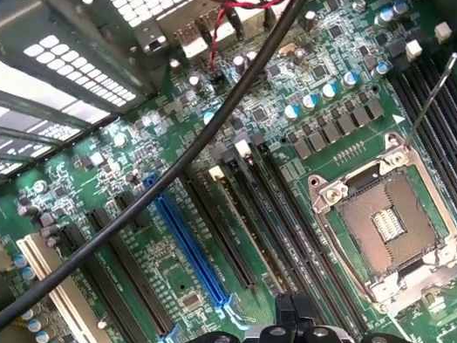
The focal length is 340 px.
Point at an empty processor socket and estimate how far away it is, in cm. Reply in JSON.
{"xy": [385, 218], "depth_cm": 22.0}
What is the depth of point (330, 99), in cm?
21.3
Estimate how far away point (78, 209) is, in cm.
21.6
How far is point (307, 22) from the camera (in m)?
0.20
